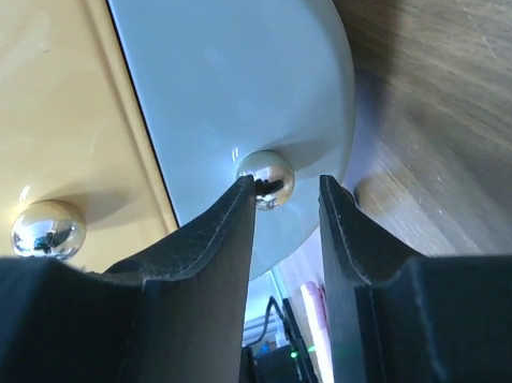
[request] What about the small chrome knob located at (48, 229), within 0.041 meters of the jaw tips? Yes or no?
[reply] No.
